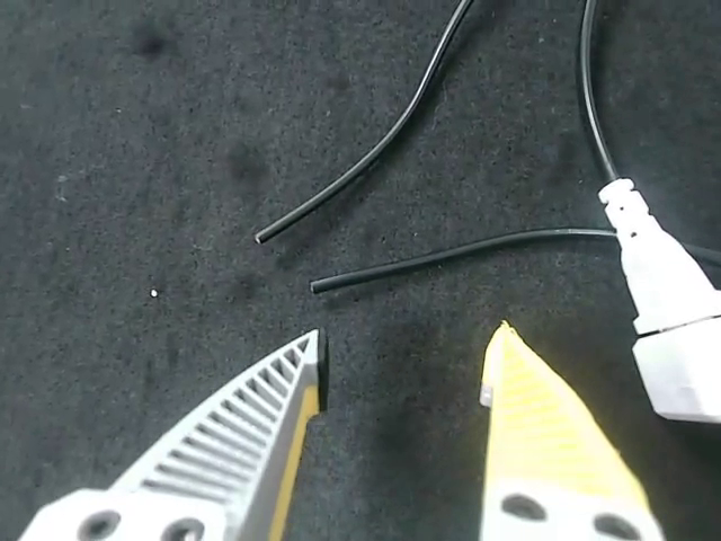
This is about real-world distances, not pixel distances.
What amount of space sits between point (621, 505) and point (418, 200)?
0.335 ft

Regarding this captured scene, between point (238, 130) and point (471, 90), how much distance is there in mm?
78

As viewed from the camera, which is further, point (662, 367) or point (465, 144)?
point (465, 144)

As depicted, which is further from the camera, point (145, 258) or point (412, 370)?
point (145, 258)

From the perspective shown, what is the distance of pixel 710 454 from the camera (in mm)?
131

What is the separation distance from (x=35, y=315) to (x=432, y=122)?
14.4 centimetres

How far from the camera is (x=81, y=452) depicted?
157mm

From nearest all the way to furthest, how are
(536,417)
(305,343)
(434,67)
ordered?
(536,417), (305,343), (434,67)

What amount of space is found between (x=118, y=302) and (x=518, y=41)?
0.154 m

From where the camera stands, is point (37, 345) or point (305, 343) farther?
point (37, 345)

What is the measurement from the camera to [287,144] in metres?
0.170

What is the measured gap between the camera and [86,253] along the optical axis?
0.172 meters

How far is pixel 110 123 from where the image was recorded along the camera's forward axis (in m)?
0.183

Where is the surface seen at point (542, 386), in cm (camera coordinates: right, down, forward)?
(3.9, 2.5, 10.4)

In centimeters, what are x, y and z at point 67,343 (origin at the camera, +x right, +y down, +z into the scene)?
(-9.1, 2.5, 16.6)

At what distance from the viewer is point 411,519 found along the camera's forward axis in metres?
0.138

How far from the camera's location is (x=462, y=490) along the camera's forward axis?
13.8cm

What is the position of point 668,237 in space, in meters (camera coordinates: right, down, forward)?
(0.079, -0.007, 0.128)

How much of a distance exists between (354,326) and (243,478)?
74 millimetres

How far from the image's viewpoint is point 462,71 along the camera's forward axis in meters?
0.166

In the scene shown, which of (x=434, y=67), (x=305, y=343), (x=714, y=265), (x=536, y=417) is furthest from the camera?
(x=434, y=67)

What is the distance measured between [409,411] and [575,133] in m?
0.097

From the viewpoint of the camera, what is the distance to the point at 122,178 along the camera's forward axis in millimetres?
177
